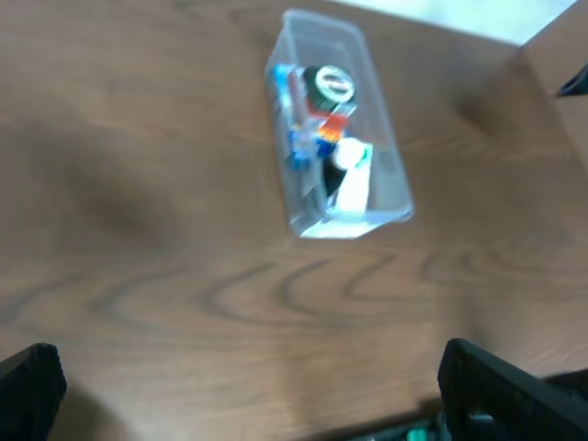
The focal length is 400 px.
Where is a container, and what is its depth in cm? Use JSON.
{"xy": [349, 223], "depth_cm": 48.1}
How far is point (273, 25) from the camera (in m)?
0.686
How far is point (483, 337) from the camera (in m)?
0.569
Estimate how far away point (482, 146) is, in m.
0.753
